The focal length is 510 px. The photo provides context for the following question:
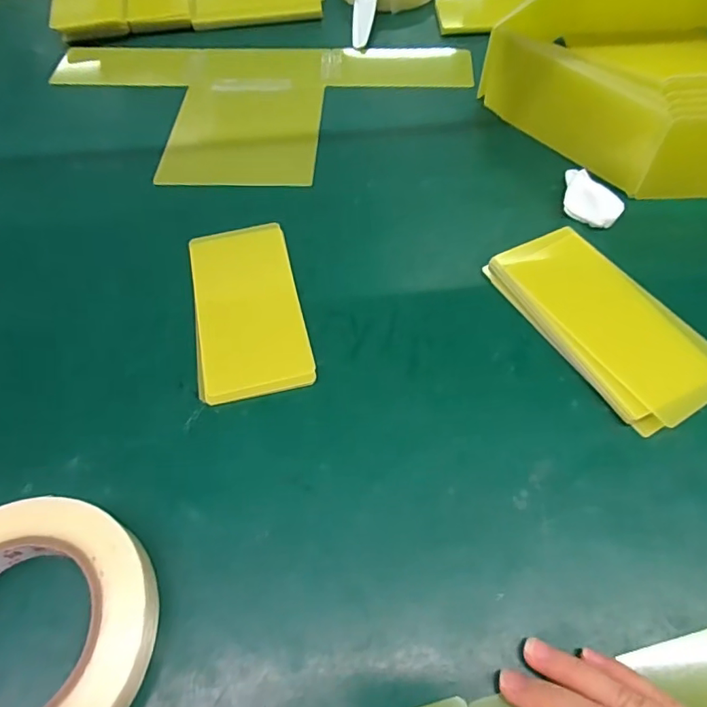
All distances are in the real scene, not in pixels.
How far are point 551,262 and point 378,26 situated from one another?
36.6 cm

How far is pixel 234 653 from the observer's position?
9.56 inches

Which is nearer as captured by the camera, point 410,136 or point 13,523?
point 13,523

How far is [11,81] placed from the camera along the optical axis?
514 mm

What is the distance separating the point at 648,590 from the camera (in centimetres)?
25.3

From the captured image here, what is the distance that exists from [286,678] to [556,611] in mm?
132

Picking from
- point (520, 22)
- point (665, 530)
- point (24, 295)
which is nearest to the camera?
point (665, 530)

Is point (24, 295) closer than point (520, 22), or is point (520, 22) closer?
point (24, 295)

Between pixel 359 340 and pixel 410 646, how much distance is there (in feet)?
0.579

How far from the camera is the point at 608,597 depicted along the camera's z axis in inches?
9.88

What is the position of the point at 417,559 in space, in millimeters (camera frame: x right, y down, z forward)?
(33, 106, 265)

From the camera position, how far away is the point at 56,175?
1.423 feet

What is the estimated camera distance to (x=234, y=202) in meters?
0.409

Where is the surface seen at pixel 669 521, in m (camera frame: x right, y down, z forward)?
(0.167, 0.089, 0.272)

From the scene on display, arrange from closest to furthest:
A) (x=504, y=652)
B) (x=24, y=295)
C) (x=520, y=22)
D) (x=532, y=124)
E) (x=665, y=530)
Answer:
1. (x=504, y=652)
2. (x=665, y=530)
3. (x=24, y=295)
4. (x=532, y=124)
5. (x=520, y=22)

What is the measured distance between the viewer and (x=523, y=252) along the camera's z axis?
1.190 feet

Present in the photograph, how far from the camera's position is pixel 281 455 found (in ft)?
0.967

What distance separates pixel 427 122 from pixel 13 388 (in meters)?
0.395

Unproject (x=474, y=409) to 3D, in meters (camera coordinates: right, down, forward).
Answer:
(0.073, 0.034, 0.311)

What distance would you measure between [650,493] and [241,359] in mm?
248

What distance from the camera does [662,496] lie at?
0.916 feet

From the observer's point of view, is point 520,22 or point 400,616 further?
point 520,22

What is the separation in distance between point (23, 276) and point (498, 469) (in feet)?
1.150
